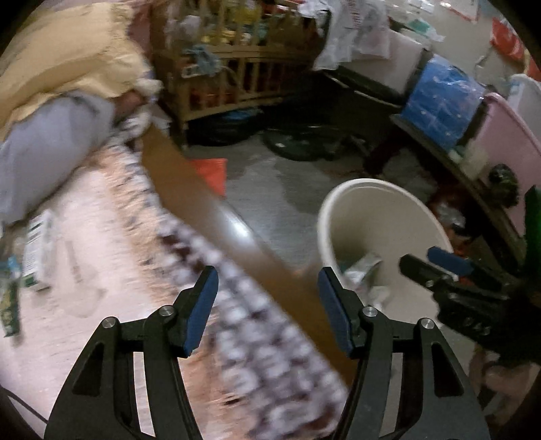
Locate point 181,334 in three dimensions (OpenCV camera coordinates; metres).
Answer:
(-0.032, 0.042, 0.065)

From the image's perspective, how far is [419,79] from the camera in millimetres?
540

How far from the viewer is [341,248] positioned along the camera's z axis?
456 mm

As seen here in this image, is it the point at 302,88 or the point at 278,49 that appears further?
the point at 302,88

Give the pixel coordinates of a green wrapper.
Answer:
(10,305)

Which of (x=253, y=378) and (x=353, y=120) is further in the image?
(x=353, y=120)

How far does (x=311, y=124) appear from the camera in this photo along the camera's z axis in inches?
47.83

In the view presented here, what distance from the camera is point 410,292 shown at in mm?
330

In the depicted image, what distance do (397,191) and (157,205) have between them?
384mm

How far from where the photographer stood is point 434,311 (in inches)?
8.60

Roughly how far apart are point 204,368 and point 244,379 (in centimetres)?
3.3

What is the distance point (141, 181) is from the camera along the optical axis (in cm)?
22.8

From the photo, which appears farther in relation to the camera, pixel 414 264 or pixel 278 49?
pixel 278 49

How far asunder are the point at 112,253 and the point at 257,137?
110.7cm

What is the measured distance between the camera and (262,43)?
2.314 feet

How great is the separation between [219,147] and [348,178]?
2.348 ft

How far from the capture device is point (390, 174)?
33.81 inches

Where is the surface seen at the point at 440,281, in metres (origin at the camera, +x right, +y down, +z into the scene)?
(0.123, 0.043, 0.107)

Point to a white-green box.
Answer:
(36, 250)
